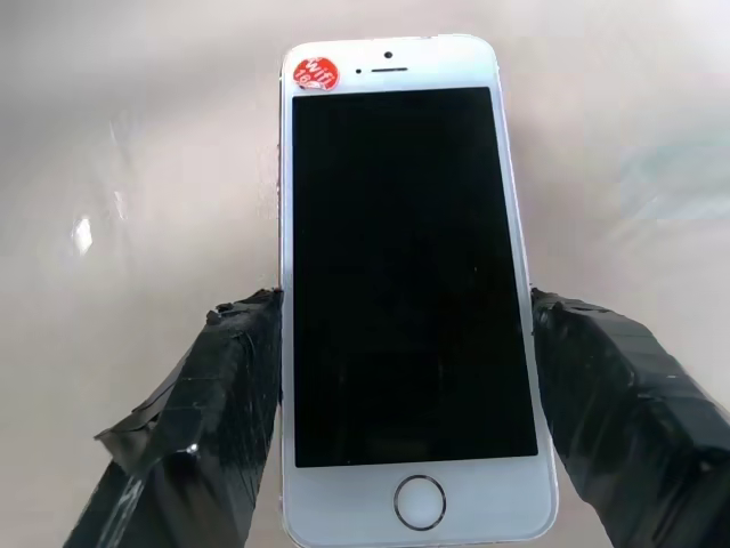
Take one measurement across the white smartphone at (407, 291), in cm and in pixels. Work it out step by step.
Real span ≈ 5.4 cm
Edges: (283, 299), (529, 285)
Span in pixels = sqrt((529 - 283)^2 + (299 - 285)^2) = 246 px
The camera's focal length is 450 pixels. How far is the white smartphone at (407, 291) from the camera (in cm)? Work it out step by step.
Distance = focal length * real span / span in pixels = 450 * 5.4 / 246 = 9.9 cm
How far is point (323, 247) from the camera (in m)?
0.103
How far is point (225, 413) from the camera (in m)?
0.061
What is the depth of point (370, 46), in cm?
11.8
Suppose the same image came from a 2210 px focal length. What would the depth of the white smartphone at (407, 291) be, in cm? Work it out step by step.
Distance = focal length * real span / span in pixels = 2210 * 5.4 / 246 = 48.5 cm
